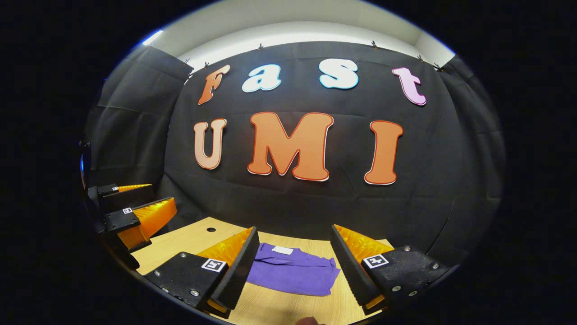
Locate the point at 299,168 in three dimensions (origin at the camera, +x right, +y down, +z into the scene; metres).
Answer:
(0.040, 0.008, 0.580)

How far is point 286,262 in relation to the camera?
0.449 m

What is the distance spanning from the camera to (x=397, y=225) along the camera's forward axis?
539 mm

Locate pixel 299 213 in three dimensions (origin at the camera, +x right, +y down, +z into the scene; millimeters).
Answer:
(44, 245, 635)

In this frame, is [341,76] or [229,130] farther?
[229,130]

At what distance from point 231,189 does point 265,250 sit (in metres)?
0.371

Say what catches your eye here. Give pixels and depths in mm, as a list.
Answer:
- wooden table (189, 243): 447 mm

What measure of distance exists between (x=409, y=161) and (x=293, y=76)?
27.07 inches

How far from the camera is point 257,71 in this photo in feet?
1.995

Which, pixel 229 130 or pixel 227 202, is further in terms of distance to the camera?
pixel 227 202

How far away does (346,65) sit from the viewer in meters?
0.485

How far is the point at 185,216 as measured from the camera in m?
0.747

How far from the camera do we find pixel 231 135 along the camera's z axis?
2.071ft

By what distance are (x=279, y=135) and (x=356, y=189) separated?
405 millimetres

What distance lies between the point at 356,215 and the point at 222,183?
677mm

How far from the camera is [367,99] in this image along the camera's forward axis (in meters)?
0.477

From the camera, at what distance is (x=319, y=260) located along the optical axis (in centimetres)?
46.5

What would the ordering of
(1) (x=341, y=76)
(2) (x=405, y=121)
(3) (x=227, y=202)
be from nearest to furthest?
(2) (x=405, y=121), (1) (x=341, y=76), (3) (x=227, y=202)
